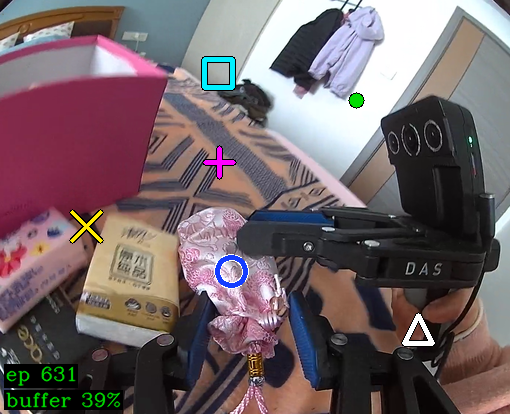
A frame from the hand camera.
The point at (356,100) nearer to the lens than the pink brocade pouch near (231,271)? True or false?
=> False
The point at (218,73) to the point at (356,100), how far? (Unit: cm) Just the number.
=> 123.7
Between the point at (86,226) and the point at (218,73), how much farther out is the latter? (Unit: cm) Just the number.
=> 165.2
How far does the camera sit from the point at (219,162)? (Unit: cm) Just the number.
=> 28.3
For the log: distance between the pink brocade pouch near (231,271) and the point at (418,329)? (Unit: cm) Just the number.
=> 15.4
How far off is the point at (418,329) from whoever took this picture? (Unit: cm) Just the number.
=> 12.5
